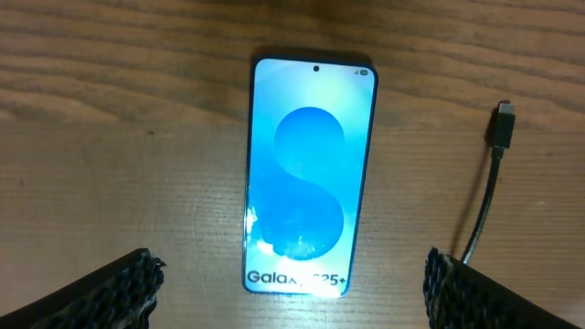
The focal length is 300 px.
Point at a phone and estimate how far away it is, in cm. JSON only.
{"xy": [312, 95], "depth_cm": 17.6}
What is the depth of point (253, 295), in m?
0.21
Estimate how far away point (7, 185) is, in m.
0.18
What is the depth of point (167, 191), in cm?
19.3
